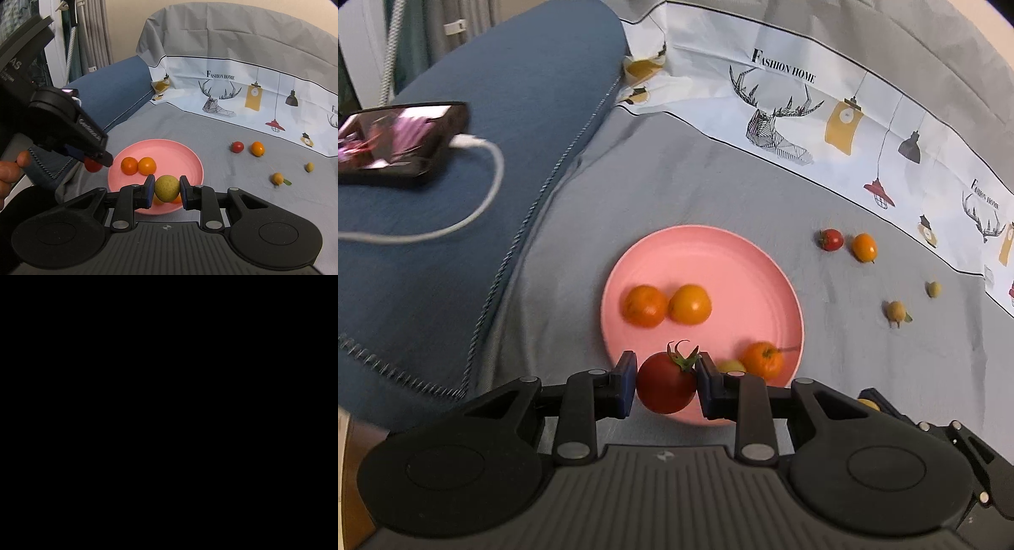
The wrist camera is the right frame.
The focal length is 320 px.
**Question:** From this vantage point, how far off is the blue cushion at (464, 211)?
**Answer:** 17.3 cm

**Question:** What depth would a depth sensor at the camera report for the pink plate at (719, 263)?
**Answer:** 33.1 cm

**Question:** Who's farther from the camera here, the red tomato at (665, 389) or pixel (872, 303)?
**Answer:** Pixel (872, 303)

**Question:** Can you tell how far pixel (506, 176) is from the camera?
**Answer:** 22.2 cm

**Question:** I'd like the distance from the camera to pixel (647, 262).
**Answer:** 31.1 cm

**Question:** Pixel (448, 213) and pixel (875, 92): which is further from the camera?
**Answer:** Pixel (875, 92)

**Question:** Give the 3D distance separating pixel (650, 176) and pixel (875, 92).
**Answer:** 48.1 cm

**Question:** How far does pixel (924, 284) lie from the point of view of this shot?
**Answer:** 40.1 cm

